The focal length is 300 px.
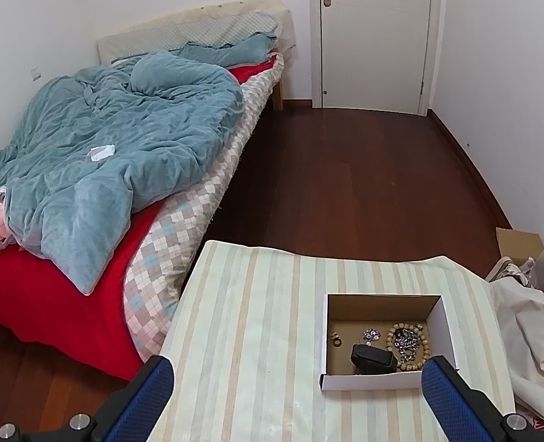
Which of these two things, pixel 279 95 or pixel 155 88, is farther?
pixel 279 95

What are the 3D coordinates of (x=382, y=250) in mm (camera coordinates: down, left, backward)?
(108, -438, -1141)

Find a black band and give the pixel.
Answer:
(374, 357)

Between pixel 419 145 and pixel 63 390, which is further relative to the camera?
pixel 419 145

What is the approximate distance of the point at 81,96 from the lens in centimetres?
147.5

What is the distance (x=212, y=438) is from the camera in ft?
1.06

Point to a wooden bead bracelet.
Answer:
(418,361)

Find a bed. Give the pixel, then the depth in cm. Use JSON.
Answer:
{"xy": [175, 224], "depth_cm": 64.2}

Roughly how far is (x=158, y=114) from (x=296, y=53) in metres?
1.50

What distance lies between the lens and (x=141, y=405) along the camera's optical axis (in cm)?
7.5

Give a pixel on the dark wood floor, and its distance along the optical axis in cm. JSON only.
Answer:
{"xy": [358, 181], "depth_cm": 150.2}

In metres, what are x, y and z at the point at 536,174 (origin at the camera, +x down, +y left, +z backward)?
(-0.246, -1.048, -0.866)

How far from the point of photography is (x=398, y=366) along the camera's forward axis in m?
0.37

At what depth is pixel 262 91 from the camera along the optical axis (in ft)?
4.63

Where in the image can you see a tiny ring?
(335, 340)

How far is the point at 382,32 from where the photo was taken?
1.81 meters

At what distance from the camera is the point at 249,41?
1815 mm

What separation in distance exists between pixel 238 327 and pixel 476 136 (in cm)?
169.7

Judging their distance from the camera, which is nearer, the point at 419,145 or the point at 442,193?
the point at 442,193

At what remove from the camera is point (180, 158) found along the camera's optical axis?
68.3cm

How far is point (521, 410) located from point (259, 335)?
2.579 feet

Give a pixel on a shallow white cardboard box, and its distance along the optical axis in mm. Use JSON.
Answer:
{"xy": [442, 325], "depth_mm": 363}

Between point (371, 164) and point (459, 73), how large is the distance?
0.93 metres
